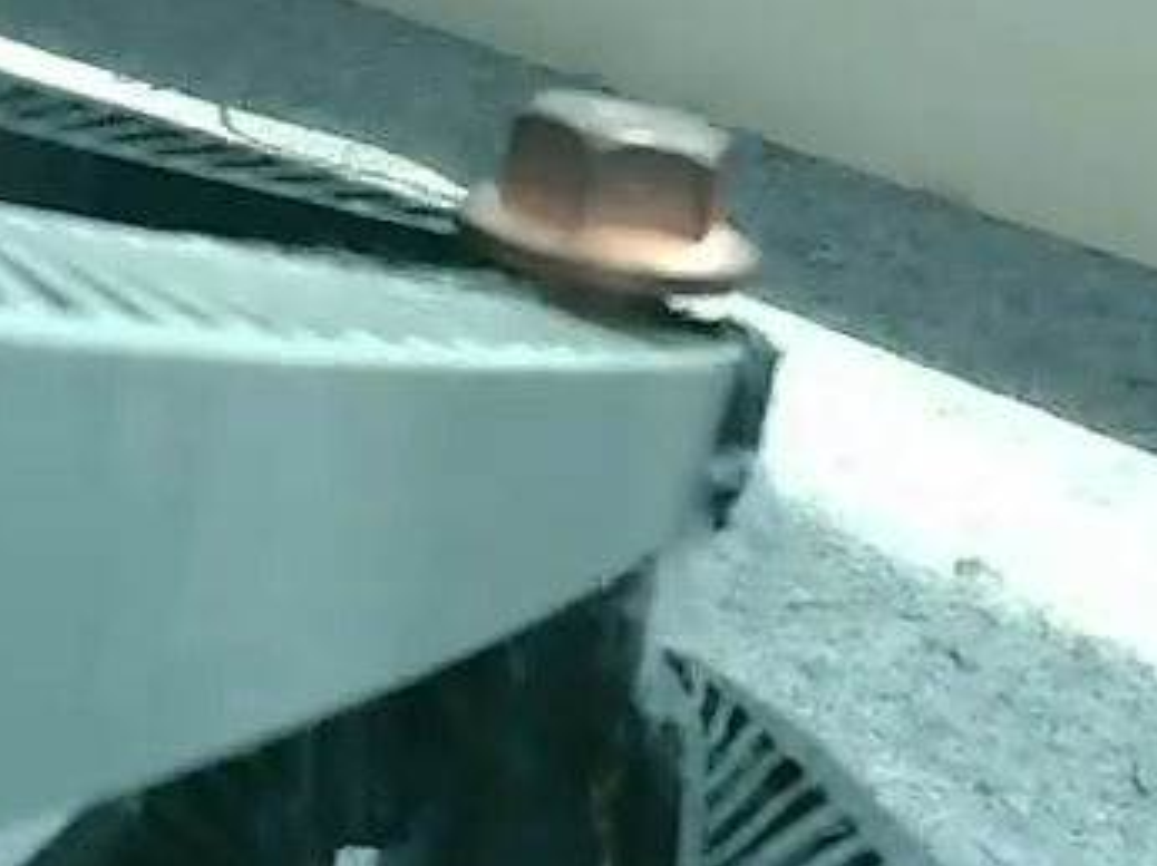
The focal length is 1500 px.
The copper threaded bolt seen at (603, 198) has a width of 1.6 centimetres.
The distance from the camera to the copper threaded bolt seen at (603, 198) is 9.8 centimetres.
